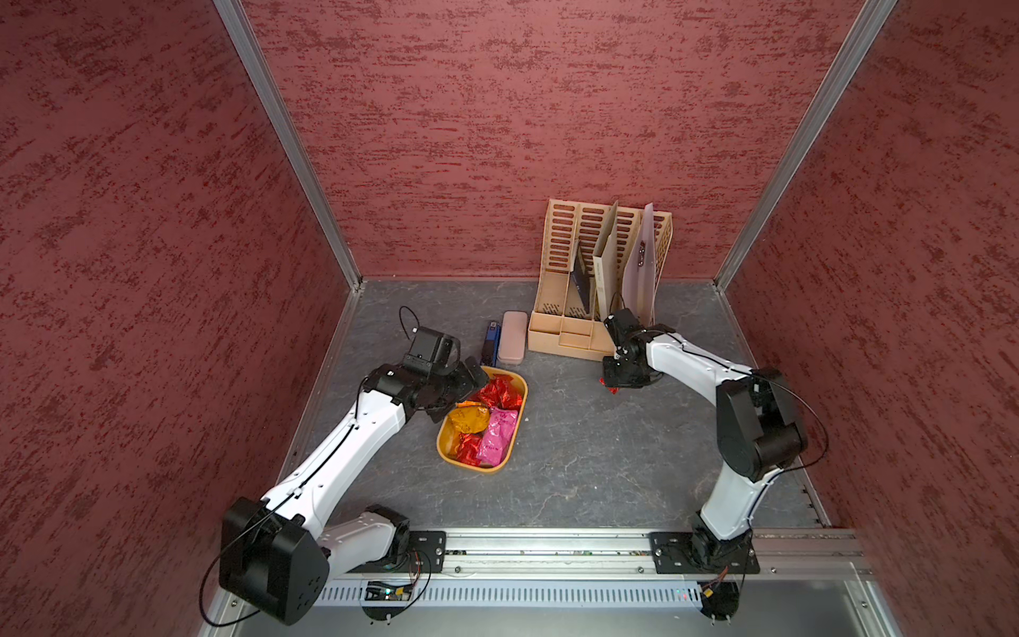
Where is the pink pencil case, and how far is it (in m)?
(514, 332), 1.080 m
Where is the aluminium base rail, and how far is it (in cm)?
(504, 556), 76.8 cm
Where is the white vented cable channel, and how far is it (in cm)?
(406, 595), 72.1 cm
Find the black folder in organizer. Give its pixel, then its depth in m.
(582, 277), 1.040 m
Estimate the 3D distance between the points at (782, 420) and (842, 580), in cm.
49.9
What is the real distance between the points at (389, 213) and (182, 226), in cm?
51.0
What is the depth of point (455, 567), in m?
0.740
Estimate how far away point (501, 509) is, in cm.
81.0
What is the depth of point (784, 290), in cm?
99.2
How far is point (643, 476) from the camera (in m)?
0.856
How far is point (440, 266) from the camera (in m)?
1.240
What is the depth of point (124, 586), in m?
0.547
